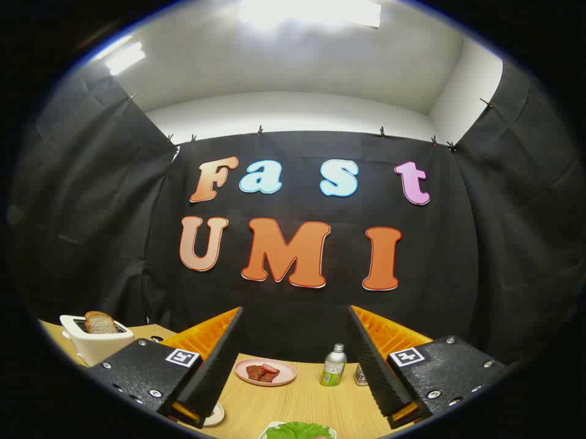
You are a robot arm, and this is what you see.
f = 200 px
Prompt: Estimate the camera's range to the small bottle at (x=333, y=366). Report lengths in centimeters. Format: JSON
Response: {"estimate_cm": 38.8}

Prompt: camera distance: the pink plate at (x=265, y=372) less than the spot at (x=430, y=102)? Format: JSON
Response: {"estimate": true}

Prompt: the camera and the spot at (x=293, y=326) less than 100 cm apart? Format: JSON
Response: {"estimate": true}

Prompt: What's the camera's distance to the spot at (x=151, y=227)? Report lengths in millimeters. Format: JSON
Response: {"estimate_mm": 1065}

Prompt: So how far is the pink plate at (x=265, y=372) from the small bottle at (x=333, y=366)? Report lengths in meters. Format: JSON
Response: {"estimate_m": 0.240}

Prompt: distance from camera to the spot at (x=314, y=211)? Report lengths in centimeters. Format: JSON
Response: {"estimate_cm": 91.4}

